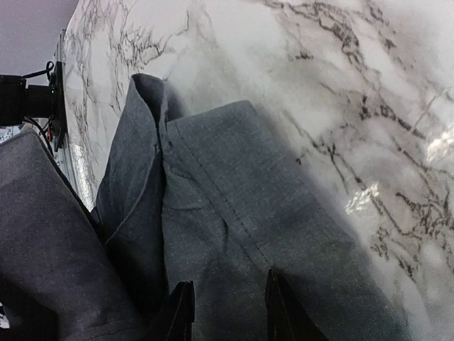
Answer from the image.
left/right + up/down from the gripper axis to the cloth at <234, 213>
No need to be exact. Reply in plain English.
Jog 0 inches right and 1 inch up.
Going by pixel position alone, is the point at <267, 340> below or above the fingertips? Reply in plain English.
In the image, the point at <267, 340> is below the fingertips.
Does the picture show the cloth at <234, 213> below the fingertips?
No.
